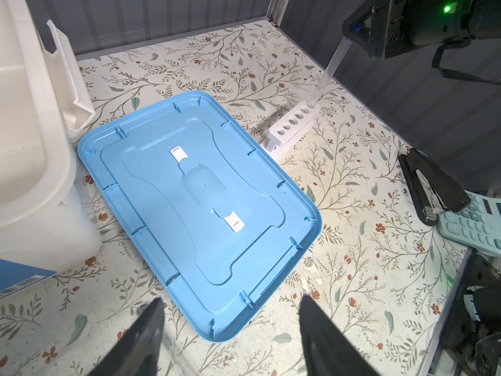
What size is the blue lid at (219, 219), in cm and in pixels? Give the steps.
Real size ≈ 33.8 cm
Endpoints: (141, 109), (273, 293)
Apparent size = √((273 - 141)² + (293 - 109)²) = 226 px
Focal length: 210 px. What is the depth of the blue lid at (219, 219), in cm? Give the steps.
Depth = focal length × real size / apparent size = 210 × 33.8 / 226 = 31.4 cm
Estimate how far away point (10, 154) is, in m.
0.284
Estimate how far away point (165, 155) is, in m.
0.341
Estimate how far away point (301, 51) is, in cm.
59.1
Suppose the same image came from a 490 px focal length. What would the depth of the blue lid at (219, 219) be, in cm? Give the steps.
Depth = focal length × real size / apparent size = 490 × 33.8 / 226 = 73.3 cm
